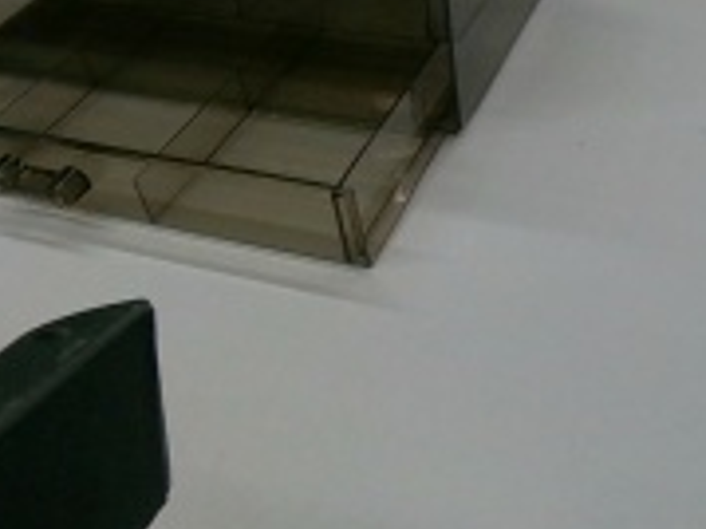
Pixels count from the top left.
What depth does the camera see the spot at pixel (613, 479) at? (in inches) 7.8 inches
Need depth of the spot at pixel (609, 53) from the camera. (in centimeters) 34.0 centimeters
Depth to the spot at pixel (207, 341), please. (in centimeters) 25.5 centimeters
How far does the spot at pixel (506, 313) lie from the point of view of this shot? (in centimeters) 24.4 centimeters
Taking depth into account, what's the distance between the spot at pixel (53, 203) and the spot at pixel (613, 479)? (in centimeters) 21.4 centimeters
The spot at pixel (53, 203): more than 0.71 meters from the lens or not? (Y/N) N
